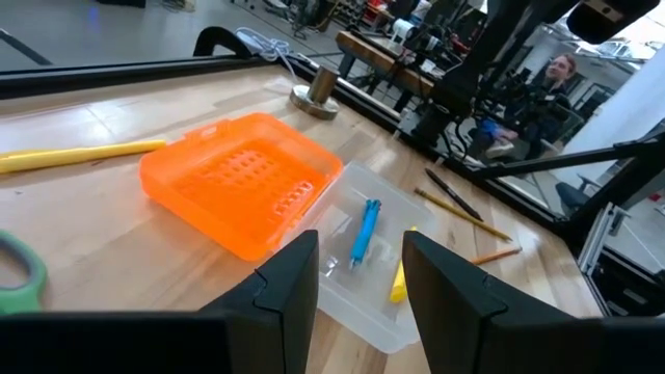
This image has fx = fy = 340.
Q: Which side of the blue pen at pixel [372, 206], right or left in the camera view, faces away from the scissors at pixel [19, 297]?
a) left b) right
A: b
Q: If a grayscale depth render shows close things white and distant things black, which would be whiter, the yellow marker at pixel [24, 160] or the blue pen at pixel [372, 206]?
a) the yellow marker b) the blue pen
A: a
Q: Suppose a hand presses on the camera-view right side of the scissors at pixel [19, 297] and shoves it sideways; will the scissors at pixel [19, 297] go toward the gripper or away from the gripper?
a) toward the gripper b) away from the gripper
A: b
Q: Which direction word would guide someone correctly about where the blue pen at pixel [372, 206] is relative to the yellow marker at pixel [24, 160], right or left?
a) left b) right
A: b
